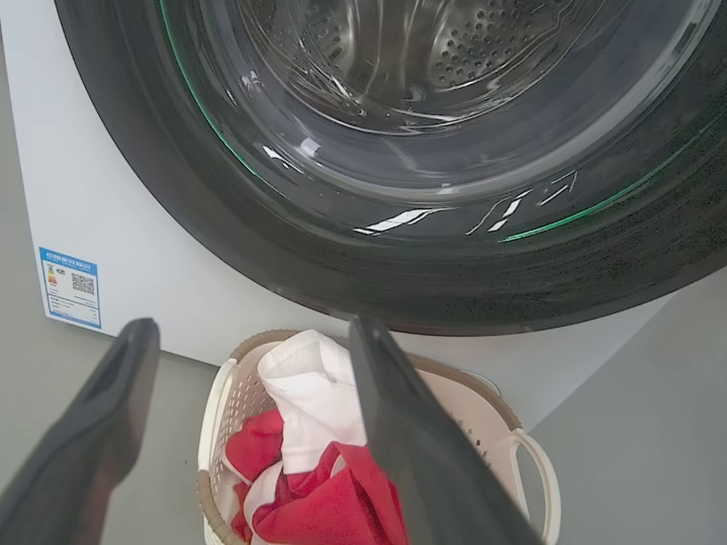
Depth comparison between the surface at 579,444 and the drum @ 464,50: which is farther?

the surface at 579,444

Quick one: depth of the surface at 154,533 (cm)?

44.3 centimetres

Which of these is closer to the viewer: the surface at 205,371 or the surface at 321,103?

the surface at 321,103

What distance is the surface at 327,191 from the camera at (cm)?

39.1 centimetres

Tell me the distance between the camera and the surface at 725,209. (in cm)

36.0 centimetres

